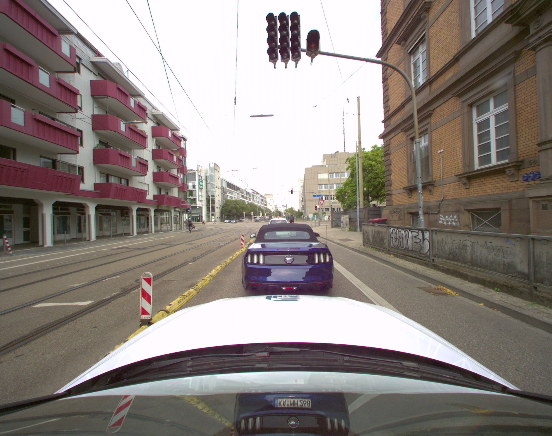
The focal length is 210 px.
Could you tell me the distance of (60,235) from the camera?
17.6 metres

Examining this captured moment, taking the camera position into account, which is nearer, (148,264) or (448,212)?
(148,264)

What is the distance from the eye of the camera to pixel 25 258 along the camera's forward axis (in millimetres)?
10006

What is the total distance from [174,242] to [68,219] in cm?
1227

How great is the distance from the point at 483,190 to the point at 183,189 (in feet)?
110

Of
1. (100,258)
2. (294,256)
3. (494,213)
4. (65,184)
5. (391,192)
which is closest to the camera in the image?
(294,256)

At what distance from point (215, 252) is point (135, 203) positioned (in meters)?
18.0

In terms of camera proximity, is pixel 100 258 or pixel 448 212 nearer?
pixel 448 212

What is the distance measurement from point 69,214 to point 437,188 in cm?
2732

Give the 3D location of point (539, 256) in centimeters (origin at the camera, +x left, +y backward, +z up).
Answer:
(-401, -319, -60)

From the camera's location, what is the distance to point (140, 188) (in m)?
22.8

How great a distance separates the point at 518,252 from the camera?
137 inches

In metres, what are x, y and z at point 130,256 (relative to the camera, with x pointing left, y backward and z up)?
(6.59, -9.10, -1.72)

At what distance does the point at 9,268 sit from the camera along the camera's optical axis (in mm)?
7554

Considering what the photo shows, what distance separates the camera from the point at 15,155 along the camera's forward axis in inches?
470

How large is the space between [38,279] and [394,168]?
14995 mm

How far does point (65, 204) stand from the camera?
50.8 feet

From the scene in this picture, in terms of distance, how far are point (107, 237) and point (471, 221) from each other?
90.1 feet

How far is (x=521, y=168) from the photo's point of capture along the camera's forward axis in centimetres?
571

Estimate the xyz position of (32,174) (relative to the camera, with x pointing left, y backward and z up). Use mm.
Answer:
(13645, -11393, 2280)

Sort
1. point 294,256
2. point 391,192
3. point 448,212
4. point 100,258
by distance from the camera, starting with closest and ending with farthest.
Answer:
point 294,256
point 448,212
point 100,258
point 391,192

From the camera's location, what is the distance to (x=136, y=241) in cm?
1607
